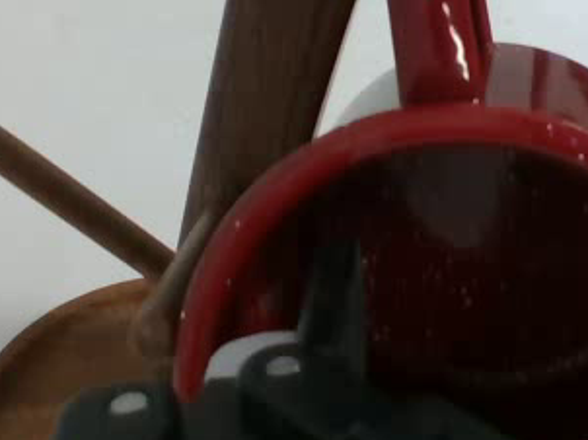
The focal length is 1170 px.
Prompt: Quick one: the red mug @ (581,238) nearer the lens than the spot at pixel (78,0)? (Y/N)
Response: Y.

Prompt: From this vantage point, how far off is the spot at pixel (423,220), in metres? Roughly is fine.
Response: 0.26 m.

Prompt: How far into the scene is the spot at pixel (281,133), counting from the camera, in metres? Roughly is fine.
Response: 0.23 m.

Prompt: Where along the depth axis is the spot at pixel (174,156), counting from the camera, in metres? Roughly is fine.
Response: 0.50 m.

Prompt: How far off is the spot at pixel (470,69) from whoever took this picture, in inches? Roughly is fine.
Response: 8 in.

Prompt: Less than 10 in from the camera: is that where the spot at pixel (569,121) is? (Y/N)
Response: Y.

